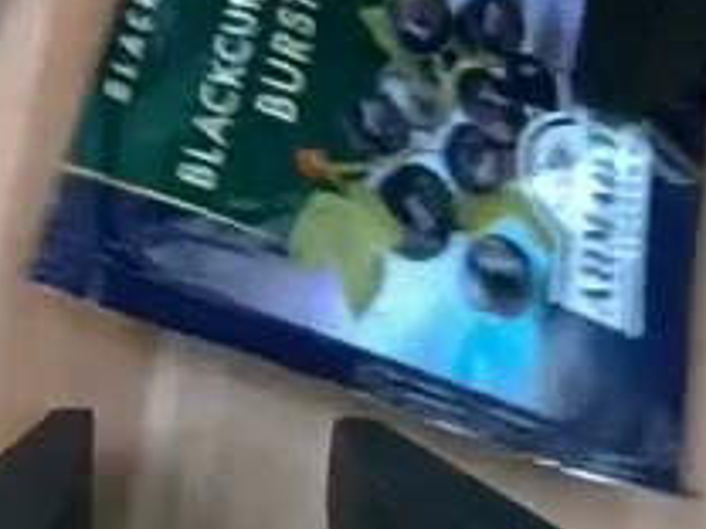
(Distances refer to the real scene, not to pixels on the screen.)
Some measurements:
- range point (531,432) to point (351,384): 0.9 in
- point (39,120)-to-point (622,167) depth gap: 1.2 in
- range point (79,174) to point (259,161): 0.8 in
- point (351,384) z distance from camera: 4.7 in
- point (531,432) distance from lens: 5.1 in
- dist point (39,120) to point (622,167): 2.8 in
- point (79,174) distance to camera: 4.3 in
